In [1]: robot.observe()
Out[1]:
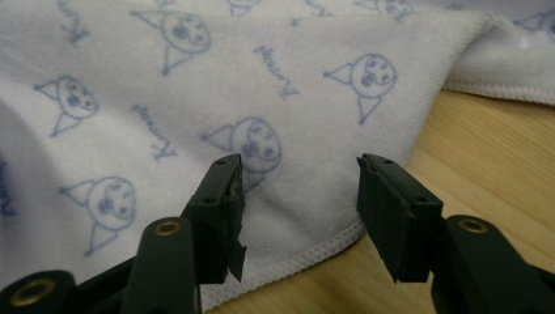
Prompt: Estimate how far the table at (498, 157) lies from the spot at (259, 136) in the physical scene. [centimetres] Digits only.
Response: 13.7

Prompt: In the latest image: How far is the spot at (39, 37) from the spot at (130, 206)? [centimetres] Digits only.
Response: 10.8

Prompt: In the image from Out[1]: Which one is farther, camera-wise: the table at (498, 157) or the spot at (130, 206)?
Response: table at (498, 157)

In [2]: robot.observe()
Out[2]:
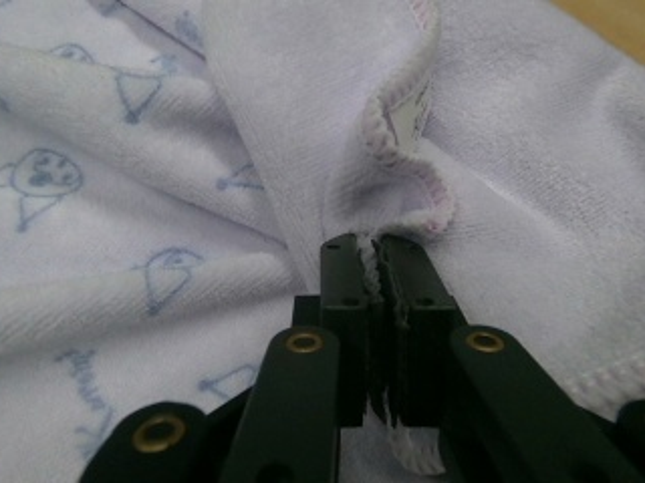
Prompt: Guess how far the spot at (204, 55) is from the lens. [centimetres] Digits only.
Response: 17.1

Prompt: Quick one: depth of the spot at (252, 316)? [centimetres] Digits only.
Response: 11.4

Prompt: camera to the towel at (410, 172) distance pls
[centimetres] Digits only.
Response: 13.2

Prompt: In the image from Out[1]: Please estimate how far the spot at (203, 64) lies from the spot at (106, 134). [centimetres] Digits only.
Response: 6.3

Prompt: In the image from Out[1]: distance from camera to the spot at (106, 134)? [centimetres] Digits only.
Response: 14.9

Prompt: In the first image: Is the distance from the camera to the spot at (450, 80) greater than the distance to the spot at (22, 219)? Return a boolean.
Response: True

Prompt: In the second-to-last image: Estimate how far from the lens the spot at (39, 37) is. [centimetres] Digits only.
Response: 15.4

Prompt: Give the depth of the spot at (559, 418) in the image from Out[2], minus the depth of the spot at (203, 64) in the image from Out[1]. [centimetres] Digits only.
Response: -9.7

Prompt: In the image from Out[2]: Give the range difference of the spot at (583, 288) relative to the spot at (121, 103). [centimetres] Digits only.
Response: -3.9

